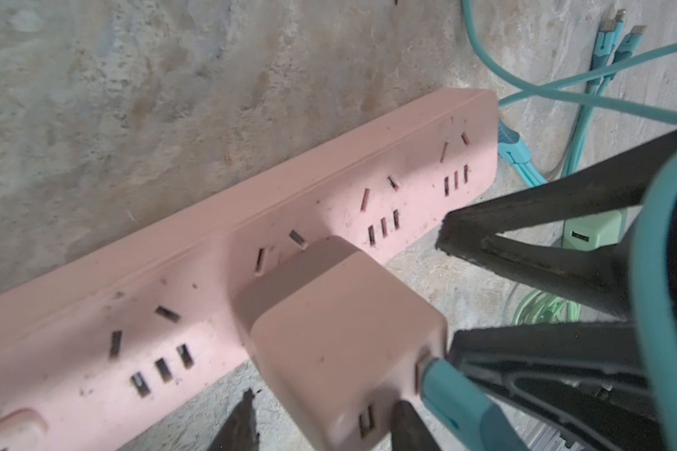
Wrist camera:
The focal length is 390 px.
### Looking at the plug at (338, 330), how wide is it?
Maybe 0.041 m.

